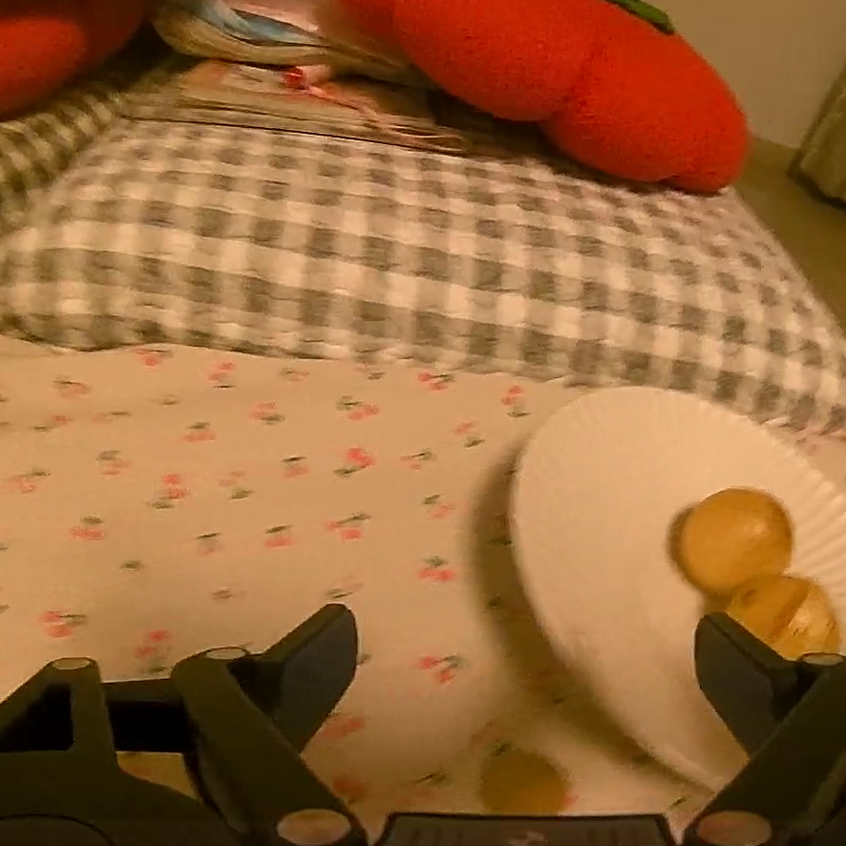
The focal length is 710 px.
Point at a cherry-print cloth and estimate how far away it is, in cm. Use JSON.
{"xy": [136, 509], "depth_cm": 27.7}
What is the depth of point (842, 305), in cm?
158.0
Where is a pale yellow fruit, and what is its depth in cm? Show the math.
Pixel: (735, 535)
Edges: (679, 564), (786, 515)
Span in the image = sqrt((786 - 679)^2 + (564 - 515)^2) = 118 px
Real span: about 5.3 cm
Depth = focal length * real span / span in the image = 710 * 5.3 / 118 = 31.9 cm
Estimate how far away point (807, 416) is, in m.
0.444
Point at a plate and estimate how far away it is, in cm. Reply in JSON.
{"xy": [613, 465], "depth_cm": 33.0}
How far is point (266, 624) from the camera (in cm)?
26.0
